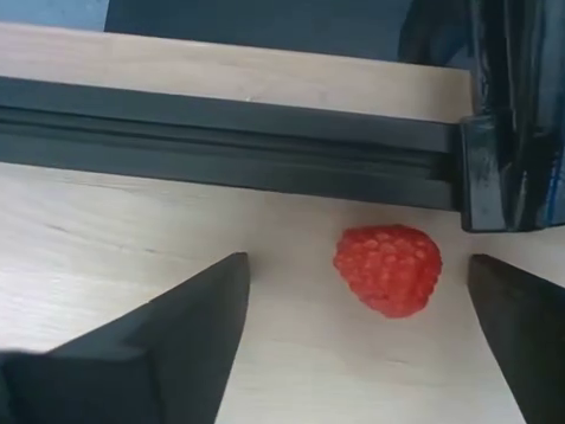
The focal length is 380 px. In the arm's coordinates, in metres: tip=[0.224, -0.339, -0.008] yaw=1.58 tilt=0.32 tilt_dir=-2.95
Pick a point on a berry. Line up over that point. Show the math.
Berry: pixel (389, 269)
Where the gripper would land: (366, 279)
Offset right in the image ~ 0.006 m
Offset up in the image ~ 0.004 m
Image right, in the arm's axes = (cos(yaw), sin(yaw)) = (cos(1.58), sin(1.58)) = (-0.009, 1.000)
Image up, in the arm's axes = (-sin(yaw), cos(yaw)) = (-1.000, -0.009)
Move = offset right * image right + offset up * image up = 0.006 * (-0.009, 1.000) + 0.004 * (-1.000, -0.009) = (-0.004, 0.006) m
Target = tip + move = (0.224, -0.339) + (-0.004, 0.006) = (0.220, -0.333) m
Length of the move = sqrt((-0.004)**2 + 0.006**2) = 0.007 m
Lined up to begin with (within 0.02 m)? 0.007 < 0.02, so yes
